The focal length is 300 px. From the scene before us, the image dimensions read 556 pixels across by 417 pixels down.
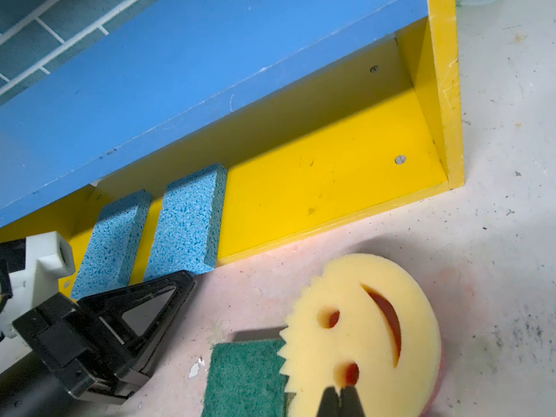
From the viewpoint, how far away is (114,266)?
14.47 inches

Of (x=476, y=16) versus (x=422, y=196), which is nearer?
(x=422, y=196)

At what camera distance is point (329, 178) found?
28.3 centimetres

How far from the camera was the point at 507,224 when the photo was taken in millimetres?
188

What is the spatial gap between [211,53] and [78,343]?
0.620 ft

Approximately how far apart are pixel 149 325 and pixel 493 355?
244 mm

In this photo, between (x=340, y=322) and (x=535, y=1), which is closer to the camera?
(x=340, y=322)

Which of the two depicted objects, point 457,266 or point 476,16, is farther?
point 476,16

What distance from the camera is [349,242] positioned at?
252mm

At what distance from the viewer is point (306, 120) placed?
1.123ft

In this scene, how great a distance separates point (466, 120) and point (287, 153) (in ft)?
0.586

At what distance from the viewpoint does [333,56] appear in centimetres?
15.3

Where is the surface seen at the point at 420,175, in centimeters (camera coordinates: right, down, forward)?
(11.8, -2.5, 23.1)

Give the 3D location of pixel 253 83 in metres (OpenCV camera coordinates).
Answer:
(-0.011, -0.062, 0.170)

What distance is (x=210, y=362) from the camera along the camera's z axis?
0.269 metres

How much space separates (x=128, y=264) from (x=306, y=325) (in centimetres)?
24.8

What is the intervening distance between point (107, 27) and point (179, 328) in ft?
1.390

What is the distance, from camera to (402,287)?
0.171 metres

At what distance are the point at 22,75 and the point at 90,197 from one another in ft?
0.689

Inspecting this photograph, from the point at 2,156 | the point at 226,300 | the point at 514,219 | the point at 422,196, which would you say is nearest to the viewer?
the point at 514,219

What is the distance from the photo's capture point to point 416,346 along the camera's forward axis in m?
0.152

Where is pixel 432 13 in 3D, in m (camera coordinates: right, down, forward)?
(0.072, -0.085, 0.134)

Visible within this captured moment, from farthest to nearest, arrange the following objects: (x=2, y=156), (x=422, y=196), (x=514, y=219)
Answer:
(x=2, y=156) > (x=422, y=196) > (x=514, y=219)
